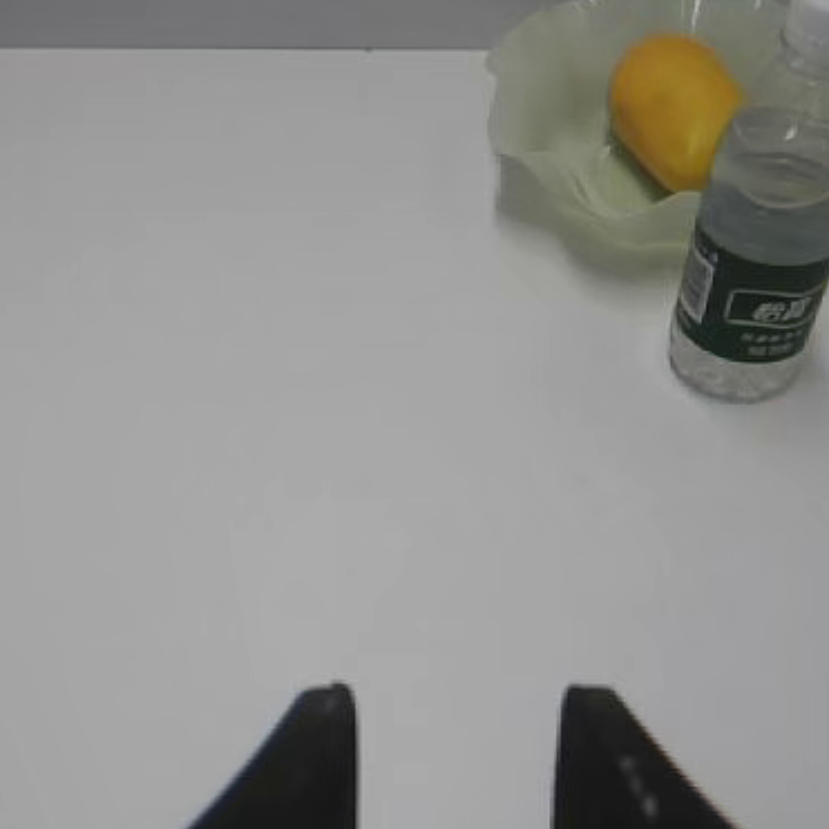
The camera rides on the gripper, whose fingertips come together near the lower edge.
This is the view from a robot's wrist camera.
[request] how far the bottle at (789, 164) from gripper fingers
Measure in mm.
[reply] The bottle at (789, 164) sits 339 mm from the gripper's fingertips.
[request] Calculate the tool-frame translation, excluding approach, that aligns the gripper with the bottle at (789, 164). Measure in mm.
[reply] Aligning the claw with the bottle at (789, 164) in the gripper's own frame takes 125 mm right and 37 mm up.
